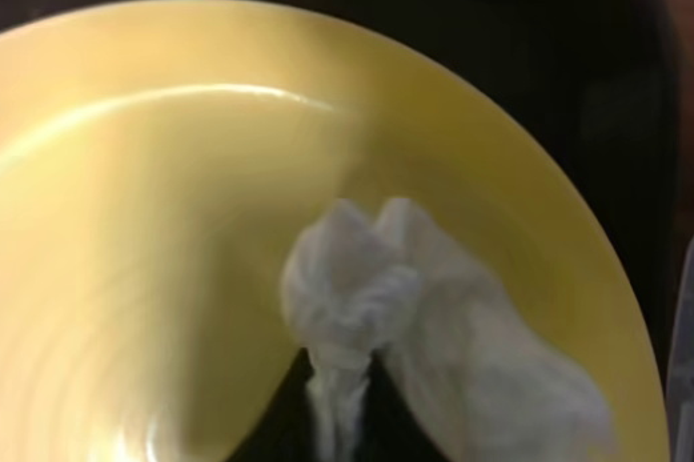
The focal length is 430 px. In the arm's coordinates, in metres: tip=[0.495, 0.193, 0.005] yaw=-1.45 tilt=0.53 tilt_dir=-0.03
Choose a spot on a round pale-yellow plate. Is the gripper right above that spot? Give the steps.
Round pale-yellow plate: at (140, 136)
Going straight down, the gripper lands at: (324, 373)
Error right in the picture ≈ -0.043 m
Error up in the picture ≈ 0.054 m
Picture right, in the arm's axes = (cos(yaw), sin(yaw)) = (cos(-1.45), sin(-1.45)) = (0.121, -0.993)
Picture up, in the arm's axes = (-sin(yaw), cos(yaw)) = (0.993, 0.121)
Move = error right · picture right + error up · picture up = -0.043 · (0.121, -0.993) + 0.054 · (0.993, 0.121) = (0.048, 0.049) m
New position = tip + move = (0.495, 0.193) + (0.048, 0.049) = (0.543, 0.242) m
Length of the move = √(0.048² + 0.049²) = 0.069 m
Lined up (within 0.02 m)? 0.069 ≥ 0.02, so no
